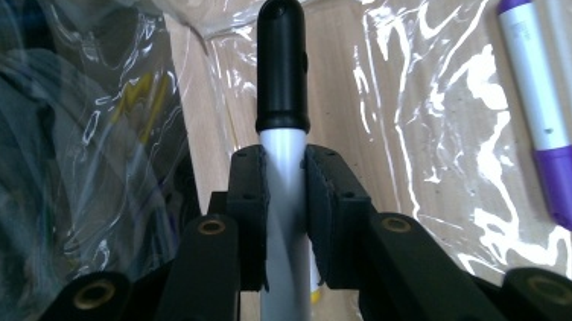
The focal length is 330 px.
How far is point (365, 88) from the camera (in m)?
0.206
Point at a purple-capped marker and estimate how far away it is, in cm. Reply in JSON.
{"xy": [542, 111], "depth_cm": 17.8}
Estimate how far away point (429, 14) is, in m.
0.199
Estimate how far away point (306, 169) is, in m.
0.107
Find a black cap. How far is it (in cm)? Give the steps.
Location: (282, 66)
Edges: (257, 63), (307, 64)
Apparent size = √((307 − 257)² + (64 − 63)²) = 50 px
Actual size ≈ 1.8 cm
Distance = focal length × actual size / apparent size = 330 × 1.8 / 50 = 11.9 cm
